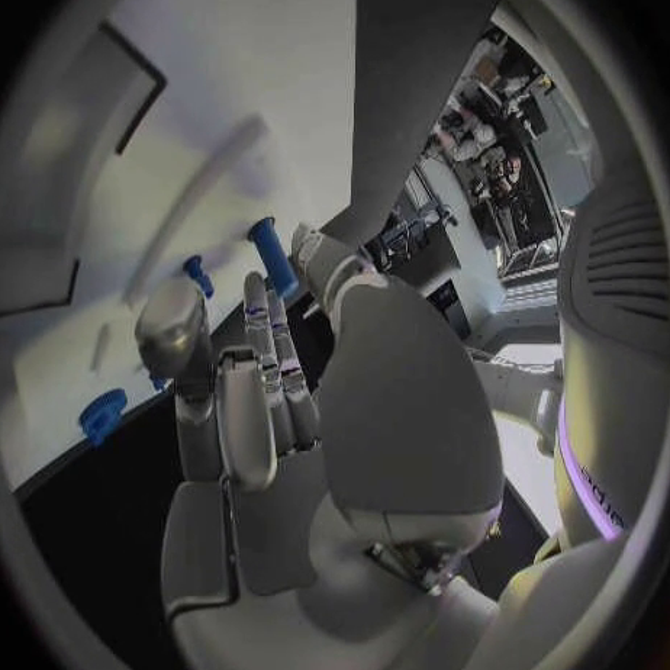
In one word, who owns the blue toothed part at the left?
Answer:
Unknown
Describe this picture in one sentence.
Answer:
A fisheye view shows a grey robotic hand near a pale surface with several blue parts on it, with a cluttered room in the background.
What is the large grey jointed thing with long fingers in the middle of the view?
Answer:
A robot hand
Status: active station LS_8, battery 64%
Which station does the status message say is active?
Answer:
LS_8
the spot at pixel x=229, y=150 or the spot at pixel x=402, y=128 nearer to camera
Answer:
Should be the spot at pixel x=229, y=150.
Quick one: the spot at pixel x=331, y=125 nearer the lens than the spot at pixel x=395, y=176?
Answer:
Yep
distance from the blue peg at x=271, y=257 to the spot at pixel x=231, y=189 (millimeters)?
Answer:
About 46 mm, straight-line.
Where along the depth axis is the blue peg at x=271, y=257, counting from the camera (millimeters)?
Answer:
Roughly 118 mm.
